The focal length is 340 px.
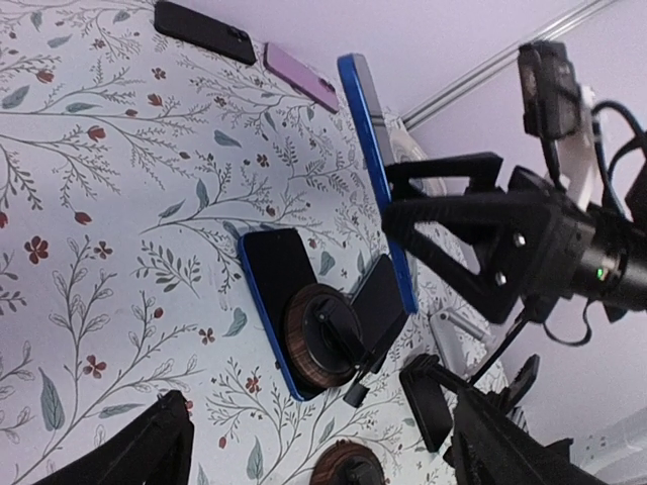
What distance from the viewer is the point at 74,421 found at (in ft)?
0.454

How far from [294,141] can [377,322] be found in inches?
9.07

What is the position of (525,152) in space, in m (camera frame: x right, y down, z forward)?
(0.438, -0.183, 0.634)

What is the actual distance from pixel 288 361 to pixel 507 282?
17.8 centimetres

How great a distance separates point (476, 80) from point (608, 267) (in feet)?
2.227

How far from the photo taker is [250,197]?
31.4 cm

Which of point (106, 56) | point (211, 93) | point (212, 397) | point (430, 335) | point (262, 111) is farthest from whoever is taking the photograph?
point (430, 335)

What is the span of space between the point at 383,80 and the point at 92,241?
2.033 feet

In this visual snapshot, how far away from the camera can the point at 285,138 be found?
1.294 ft

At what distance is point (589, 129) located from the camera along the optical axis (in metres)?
0.131

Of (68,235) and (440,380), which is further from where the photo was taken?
(440,380)

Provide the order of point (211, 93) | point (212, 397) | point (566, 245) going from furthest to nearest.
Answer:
point (211, 93) > point (212, 397) > point (566, 245)

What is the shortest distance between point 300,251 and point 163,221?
5.04 inches

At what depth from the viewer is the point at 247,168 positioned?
0.326 meters

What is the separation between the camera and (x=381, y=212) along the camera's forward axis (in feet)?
0.505

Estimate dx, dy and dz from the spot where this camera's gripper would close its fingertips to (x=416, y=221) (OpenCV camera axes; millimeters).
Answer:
(42, -59, 54)

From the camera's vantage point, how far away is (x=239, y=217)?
0.294 m

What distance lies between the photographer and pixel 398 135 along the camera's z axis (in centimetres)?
64.6

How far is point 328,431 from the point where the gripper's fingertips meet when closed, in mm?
201

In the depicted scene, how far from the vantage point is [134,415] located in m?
0.166

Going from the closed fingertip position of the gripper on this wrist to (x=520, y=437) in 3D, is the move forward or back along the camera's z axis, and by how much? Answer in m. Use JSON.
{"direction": "back", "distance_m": 0.031}

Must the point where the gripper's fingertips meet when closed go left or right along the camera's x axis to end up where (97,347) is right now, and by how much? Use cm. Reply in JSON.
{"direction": "left", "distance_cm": 13.2}

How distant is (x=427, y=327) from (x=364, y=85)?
38.6cm

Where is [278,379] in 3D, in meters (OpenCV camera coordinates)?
(-0.033, 0.110, 0.252)

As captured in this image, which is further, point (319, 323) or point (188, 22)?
point (188, 22)

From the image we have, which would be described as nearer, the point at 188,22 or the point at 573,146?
the point at 573,146

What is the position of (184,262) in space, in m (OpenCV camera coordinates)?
(-0.099, 0.018, 0.238)
